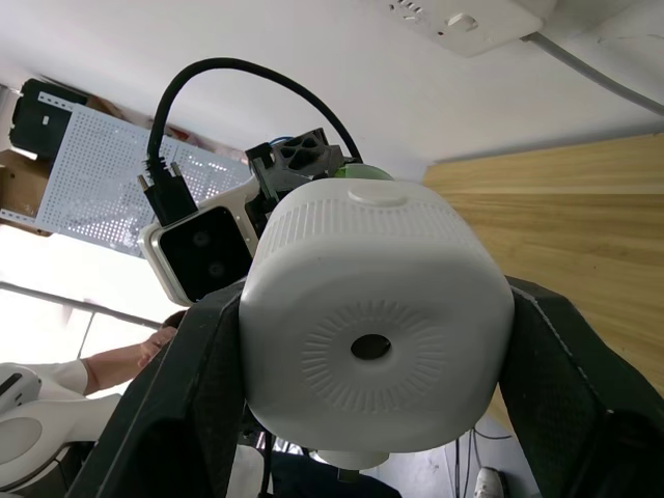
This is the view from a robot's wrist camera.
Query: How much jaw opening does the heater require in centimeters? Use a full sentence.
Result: Edge to edge, the heater spans 5.5 cm.
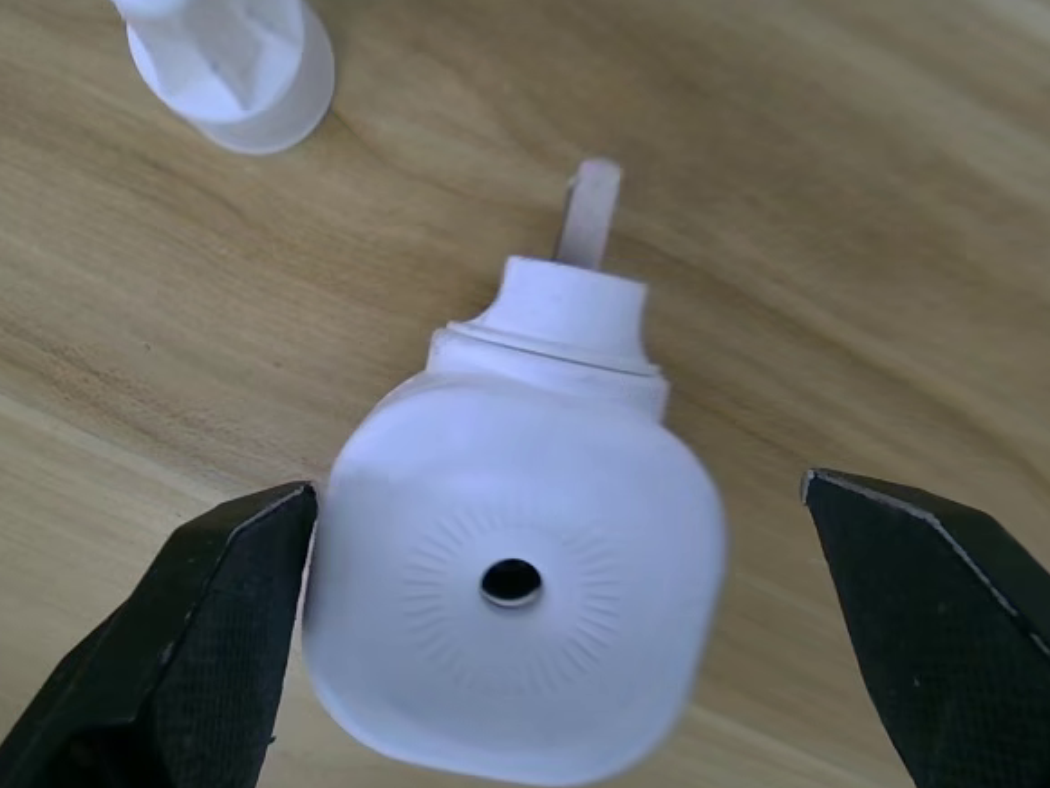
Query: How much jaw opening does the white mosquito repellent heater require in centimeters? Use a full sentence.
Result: Edge to edge, the white mosquito repellent heater spans 4.8 cm.
